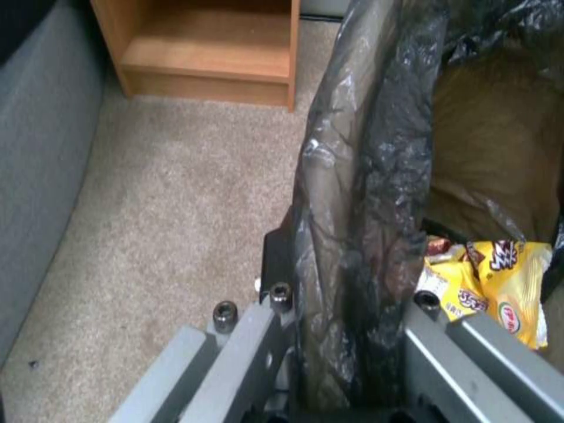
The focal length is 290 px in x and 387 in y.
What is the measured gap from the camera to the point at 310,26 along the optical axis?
0.890 meters

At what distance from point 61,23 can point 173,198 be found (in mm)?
326

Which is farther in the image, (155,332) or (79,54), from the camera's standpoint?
(79,54)

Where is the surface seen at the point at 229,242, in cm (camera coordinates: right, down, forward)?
(-9.9, 4.3, 54.8)

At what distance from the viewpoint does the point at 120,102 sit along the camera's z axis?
71.2 cm

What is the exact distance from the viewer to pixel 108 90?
0.727 m

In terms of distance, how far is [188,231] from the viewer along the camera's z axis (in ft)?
1.826

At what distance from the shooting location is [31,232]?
0.469m

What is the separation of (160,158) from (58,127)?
18.4cm

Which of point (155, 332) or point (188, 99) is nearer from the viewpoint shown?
point (155, 332)

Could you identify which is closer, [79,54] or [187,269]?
[187,269]

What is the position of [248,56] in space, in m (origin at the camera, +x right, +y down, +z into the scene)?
(-0.081, -0.284, 0.691)

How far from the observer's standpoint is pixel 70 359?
1.475 feet

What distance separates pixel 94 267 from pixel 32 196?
0.129 m

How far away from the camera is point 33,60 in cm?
47.1

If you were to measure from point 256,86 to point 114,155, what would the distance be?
34.3cm

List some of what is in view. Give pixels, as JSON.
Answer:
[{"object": "yellow bag", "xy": [500, 282]}]

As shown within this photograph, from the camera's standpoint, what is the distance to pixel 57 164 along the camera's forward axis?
0.527 meters
